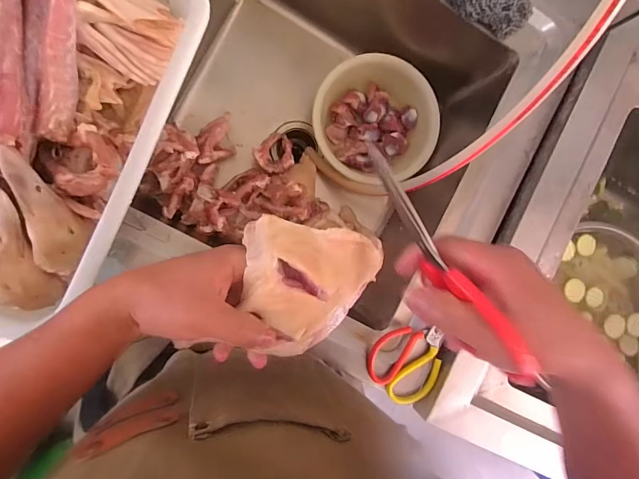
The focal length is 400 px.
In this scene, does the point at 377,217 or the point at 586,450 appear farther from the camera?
the point at 377,217

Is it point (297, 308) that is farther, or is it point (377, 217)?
point (377, 217)

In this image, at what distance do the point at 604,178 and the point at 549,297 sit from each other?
2.805ft

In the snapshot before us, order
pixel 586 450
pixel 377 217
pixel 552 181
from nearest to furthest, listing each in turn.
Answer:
pixel 586 450, pixel 552 181, pixel 377 217

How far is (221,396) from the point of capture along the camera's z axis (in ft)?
1.012

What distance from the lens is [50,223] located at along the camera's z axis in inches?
15.89

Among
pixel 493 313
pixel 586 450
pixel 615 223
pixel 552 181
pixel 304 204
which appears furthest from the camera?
pixel 615 223

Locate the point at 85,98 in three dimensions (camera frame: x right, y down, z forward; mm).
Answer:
(-260, -157, 440)

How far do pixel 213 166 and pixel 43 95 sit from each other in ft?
1.195

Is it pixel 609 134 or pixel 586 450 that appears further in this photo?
pixel 609 134

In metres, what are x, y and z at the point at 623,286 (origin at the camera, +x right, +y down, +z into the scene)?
(0.680, 0.105, 0.885)

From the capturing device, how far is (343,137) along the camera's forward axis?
2.699ft

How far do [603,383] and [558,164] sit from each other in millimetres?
441

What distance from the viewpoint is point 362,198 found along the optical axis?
84.9 centimetres

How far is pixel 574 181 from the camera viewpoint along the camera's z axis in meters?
0.620

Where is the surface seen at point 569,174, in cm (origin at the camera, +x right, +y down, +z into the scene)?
(38.6, -10.1, 61.3)

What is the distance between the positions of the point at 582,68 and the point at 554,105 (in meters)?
0.076

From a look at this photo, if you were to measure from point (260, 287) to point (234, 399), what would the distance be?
0.094 m

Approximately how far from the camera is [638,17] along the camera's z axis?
0.569m

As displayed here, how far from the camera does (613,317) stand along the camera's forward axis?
0.859 meters

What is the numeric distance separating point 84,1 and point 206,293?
37.8 centimetres

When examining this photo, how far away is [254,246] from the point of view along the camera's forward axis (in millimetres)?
289

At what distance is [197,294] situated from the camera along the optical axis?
0.896ft
